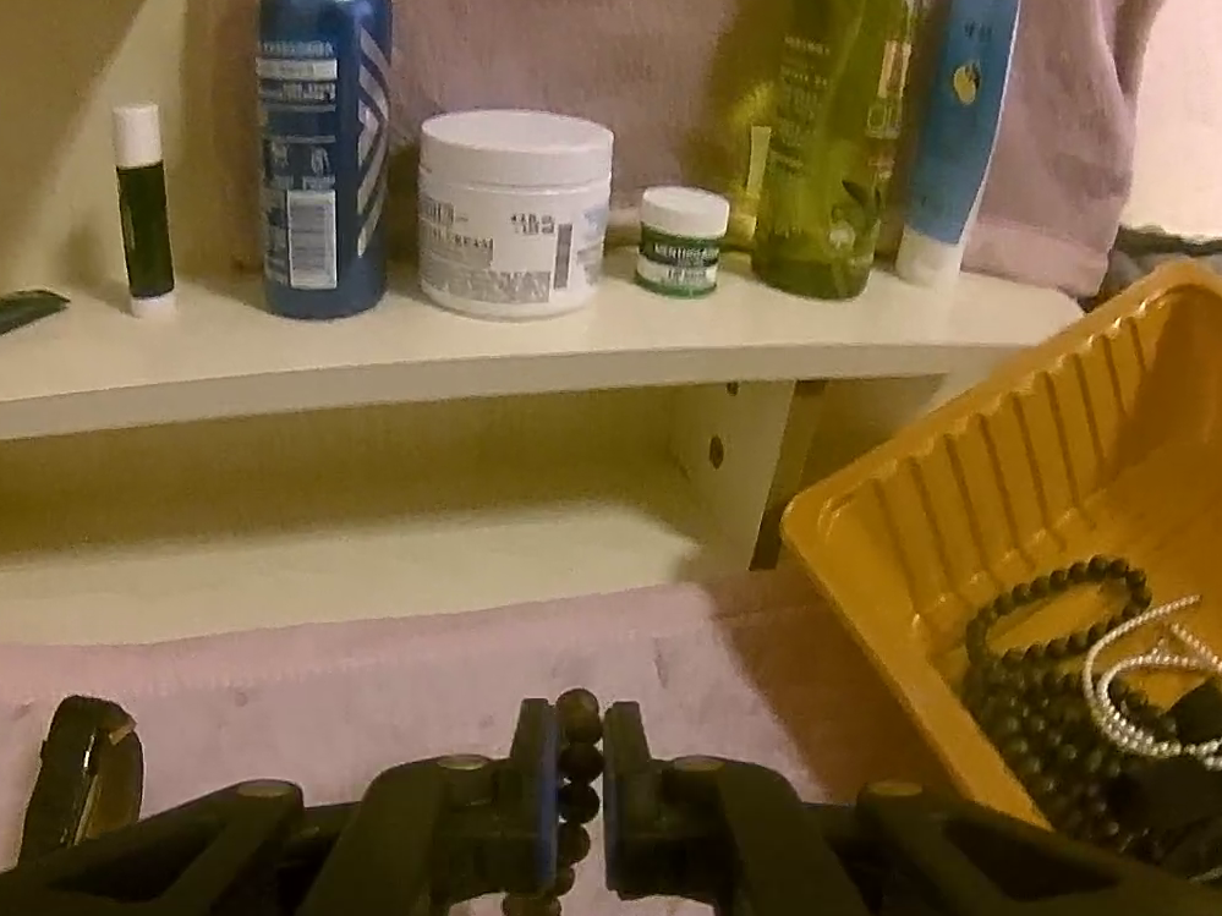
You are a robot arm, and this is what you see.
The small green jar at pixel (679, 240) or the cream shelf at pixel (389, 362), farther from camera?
small green jar
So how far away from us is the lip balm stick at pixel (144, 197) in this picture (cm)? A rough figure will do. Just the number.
25
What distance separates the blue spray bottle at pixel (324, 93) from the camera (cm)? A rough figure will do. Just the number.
24
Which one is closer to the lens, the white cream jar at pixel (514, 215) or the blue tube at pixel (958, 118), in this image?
white cream jar
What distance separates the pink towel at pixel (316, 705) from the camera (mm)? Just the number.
268
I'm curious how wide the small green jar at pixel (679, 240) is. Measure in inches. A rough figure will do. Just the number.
1
